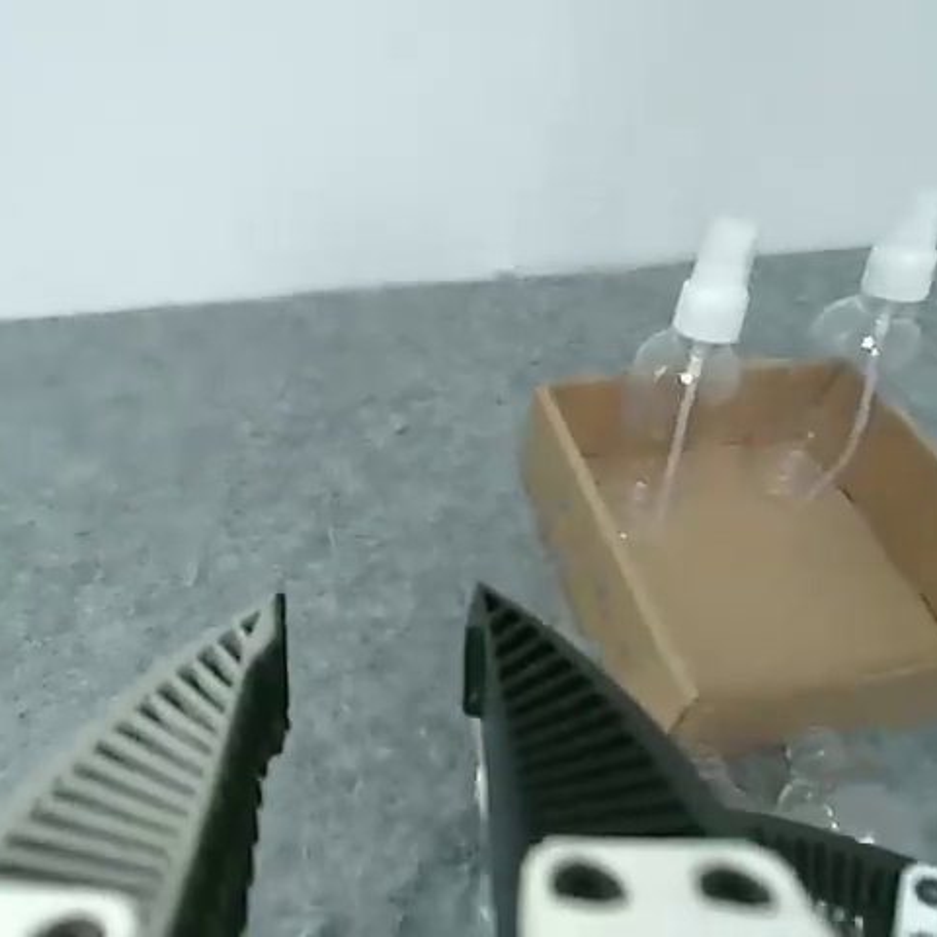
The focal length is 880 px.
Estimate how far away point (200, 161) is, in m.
0.441
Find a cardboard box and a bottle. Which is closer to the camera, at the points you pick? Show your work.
Cardboard box: pixel (774, 619), depth ≈ 36.8 cm
Bottle: pixel (684, 371), depth ≈ 33.1 cm
Comparison: 33.1 < 36.8
Answer: bottle
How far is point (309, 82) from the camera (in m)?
0.426
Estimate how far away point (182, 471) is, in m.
0.408
